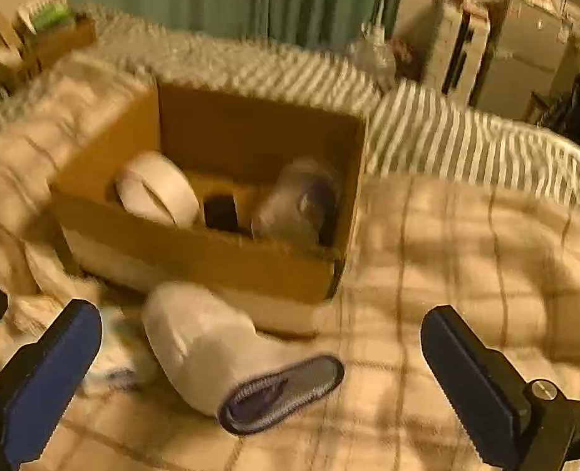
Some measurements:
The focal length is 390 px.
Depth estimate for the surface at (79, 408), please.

Roughly 20.8 cm from the viewpoint.

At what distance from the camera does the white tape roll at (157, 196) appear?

I'd say 30.3 cm.

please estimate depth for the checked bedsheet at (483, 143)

44.9 cm or so.

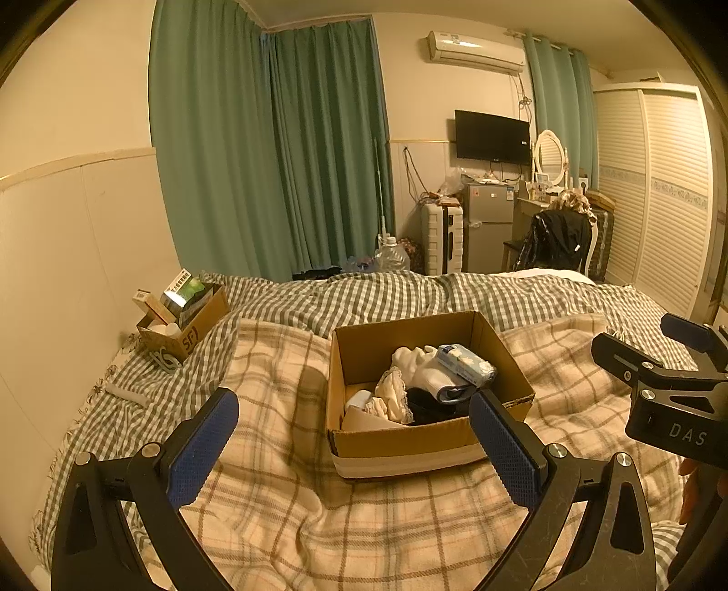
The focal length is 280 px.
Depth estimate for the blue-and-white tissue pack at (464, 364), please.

Roughly 31.1 cm from the viewpoint.

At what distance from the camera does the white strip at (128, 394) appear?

I'd say 43.1 cm.

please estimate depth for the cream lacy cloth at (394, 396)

32.6 cm or so.

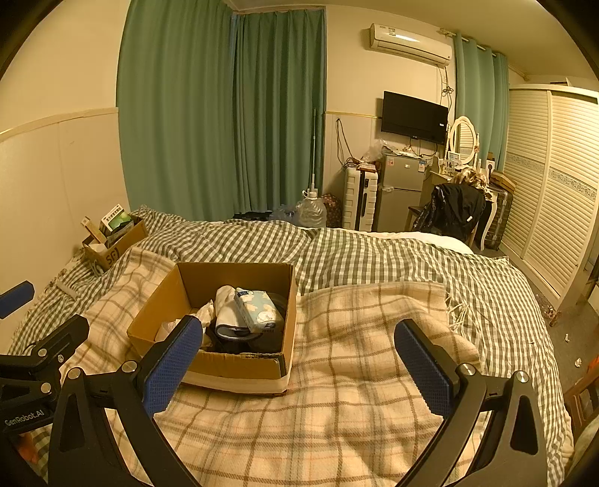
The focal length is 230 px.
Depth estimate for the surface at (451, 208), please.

Roughly 120.0 cm from the viewpoint.

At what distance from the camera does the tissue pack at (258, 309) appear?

I'd say 30.5 cm.

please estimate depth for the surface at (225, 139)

197.4 cm or so.

